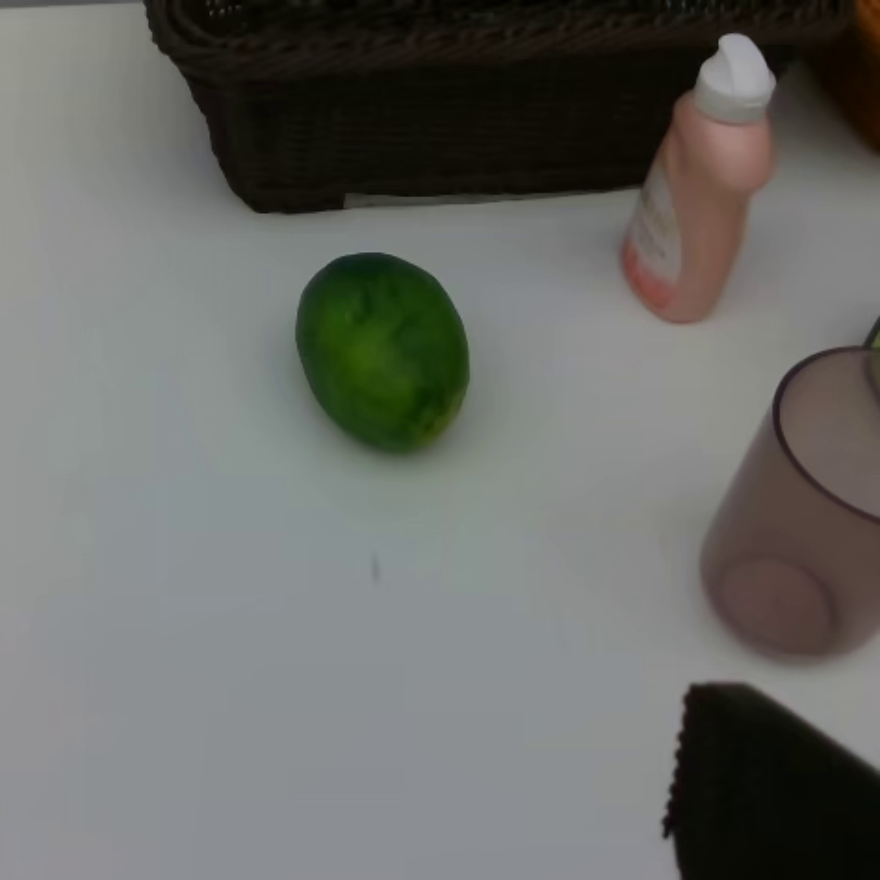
Knock the green fruit near (383, 355) into the cup: which way does the cup go on camera, right or left?
[a] left [b] right
[b] right
To move the view from the green fruit near (383, 355) over to the pink bottle near (695, 195), should the camera pan right or left?
[a] left [b] right
[b] right
For a person standing where the camera is and facing the same way, which hand, left or right, is farther from the cup?
[a] right [b] left
[b] left
Trimming the picture strip by strip from its top, does the pink bottle near (695, 195) survive longer than the cup?
[a] no [b] yes
[a] no
